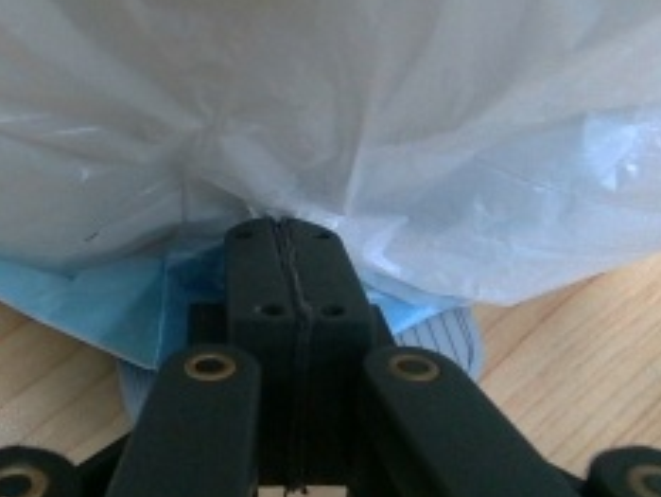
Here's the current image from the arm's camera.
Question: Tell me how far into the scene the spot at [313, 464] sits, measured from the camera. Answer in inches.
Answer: 3.3 inches

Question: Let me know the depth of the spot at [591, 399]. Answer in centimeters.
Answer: 13.4 centimeters

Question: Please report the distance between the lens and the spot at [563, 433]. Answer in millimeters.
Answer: 127 millimeters

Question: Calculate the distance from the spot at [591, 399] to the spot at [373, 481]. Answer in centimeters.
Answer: 7.4 centimeters

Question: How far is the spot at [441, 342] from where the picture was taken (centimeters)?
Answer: 11.5 centimeters

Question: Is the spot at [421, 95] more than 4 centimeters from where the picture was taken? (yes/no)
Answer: yes

